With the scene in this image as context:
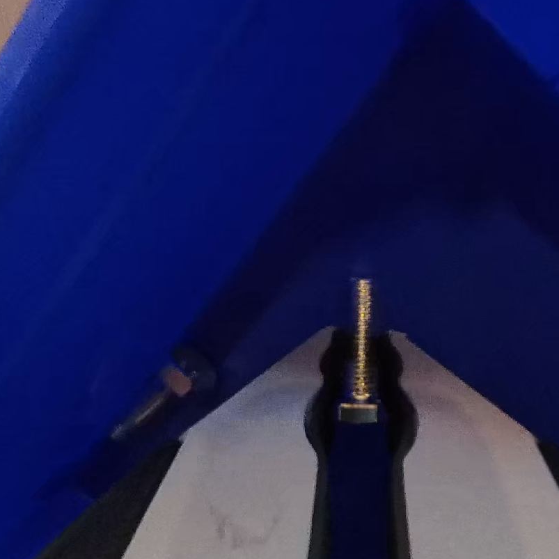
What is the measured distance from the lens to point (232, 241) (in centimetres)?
15.0

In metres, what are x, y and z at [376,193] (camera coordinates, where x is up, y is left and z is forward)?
(0.022, -0.028, 0.159)

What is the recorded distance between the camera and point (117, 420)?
0.566 ft

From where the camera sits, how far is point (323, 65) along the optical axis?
116mm

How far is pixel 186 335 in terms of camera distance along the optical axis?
17.3 centimetres

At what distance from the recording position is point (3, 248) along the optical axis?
7.6 cm

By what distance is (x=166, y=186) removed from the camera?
3.87 inches

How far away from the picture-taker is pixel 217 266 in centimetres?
15.2

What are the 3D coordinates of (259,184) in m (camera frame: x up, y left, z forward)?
(0.019, 0.003, 0.134)

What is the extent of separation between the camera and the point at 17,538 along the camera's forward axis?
0.16 metres

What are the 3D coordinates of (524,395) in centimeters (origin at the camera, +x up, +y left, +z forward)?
(-3.5, -7.3, 15.5)

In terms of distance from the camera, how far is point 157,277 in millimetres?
123
